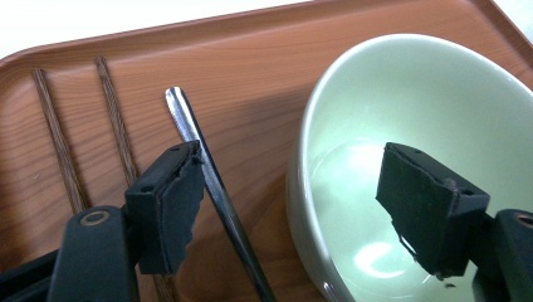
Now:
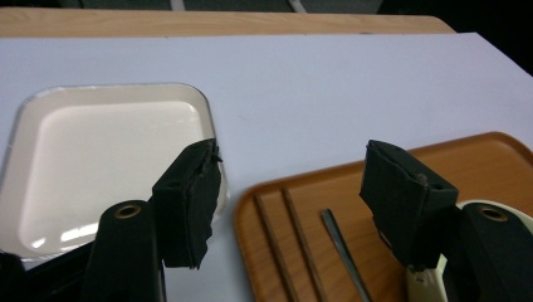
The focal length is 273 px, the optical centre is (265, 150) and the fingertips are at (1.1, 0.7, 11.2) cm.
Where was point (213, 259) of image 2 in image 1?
out of view
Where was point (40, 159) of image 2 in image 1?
out of view
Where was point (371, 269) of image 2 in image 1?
[244, 177]
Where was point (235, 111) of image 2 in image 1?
out of view
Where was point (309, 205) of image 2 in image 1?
[144, 85]
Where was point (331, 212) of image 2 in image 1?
[182, 92]
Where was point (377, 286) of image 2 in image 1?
[250, 200]
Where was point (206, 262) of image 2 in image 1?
out of view
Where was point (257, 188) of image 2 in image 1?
[25, 55]
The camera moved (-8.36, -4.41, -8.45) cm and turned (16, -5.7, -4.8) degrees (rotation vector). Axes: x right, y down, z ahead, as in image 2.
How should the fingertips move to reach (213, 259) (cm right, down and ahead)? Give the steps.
Match in image 1: out of view, so can't triangulate
Depth by eye ≈ 19.8 cm
Right of the camera = (x - centre x) · depth / focal length = (213 - 265) · 19.8 / 273 = -3.8 cm
Down from the camera = (y - centre y) · depth / focal length = (259 - 150) · 19.8 / 273 = 7.9 cm
From the fingertips = (right, down, depth) - fingertips = (-3.8, 7.9, 19.8) - (1.1, 0.7, 11.2) = (-4.9, 7.2, 8.6) cm
Between the fingers? no
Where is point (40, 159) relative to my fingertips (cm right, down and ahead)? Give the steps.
Match in image 1: out of view, so can't triangulate
Depth by eye ≈ 21.4 cm
Right of the camera ≈ -17.8 cm
Down from the camera ≈ 0.7 cm
From the fingertips = (right, down, depth) - fingertips = (-17.8, 0.7, 21.4) - (1.1, 0.7, 11.2) = (-18.9, 0.0, 10.2) cm
Between the fingers? no
